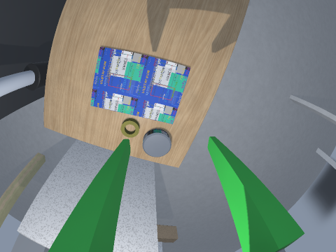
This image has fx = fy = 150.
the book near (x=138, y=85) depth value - 36.9 cm
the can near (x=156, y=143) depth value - 42.0 cm
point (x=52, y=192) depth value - 44.3 cm
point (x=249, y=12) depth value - 82.5 cm
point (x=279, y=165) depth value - 161.2 cm
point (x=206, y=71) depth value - 38.2 cm
